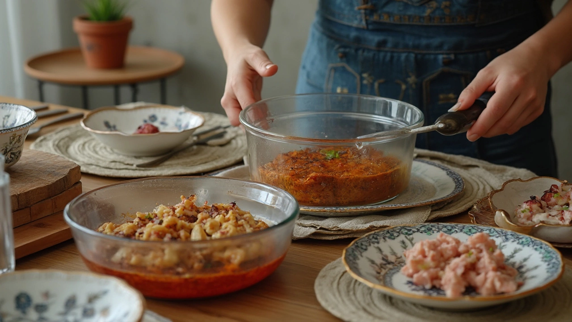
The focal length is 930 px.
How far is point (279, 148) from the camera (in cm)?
117.6
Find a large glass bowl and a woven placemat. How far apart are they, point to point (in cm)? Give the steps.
Large glass bowl: at (183, 252), depth ~ 92.0 cm
Woven placemat: at (124, 164), depth ~ 135.2 cm
Gap in the image plane ~ 15.8 cm
Depth gap = 135.2 - 92.0 = 43.2 cm
Total distance = sqrt(gap in the image plane**2 + depth gap**2) = sqrt(15.8**2 + 43.2**2) = 46.0 cm
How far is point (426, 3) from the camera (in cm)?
146.4
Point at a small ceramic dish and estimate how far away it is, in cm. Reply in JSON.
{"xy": [390, 259], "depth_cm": 98.9}
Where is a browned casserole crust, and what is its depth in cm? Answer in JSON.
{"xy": [336, 175], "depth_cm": 114.1}
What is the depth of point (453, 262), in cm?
93.3
